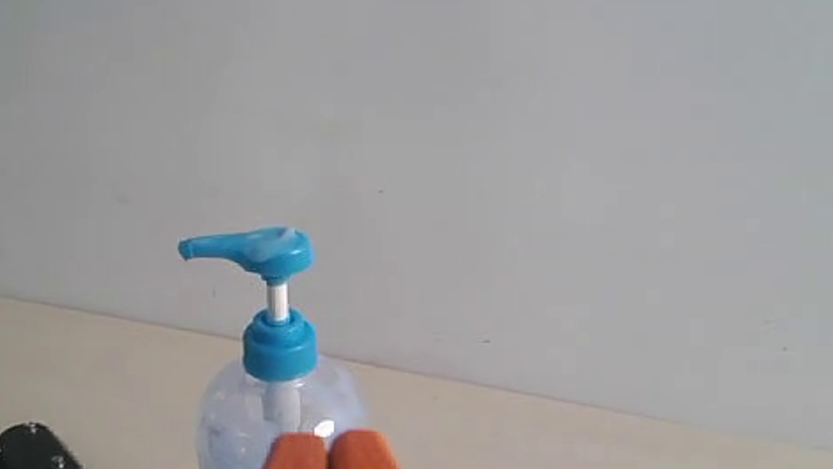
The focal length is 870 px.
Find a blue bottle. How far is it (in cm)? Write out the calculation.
Position in the image: (281, 388)
Edges: (206, 389), (353, 377)
Span in the image = √((353 - 206)² + (389 - 377)²) = 147 px
Actual span ≈ 7.5 cm
Depth = focal length × actual span / span in the image = 870 × 7.5 / 147 = 44.4 cm
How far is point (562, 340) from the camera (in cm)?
70.3
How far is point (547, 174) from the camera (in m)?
0.641
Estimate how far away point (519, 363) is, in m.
0.727
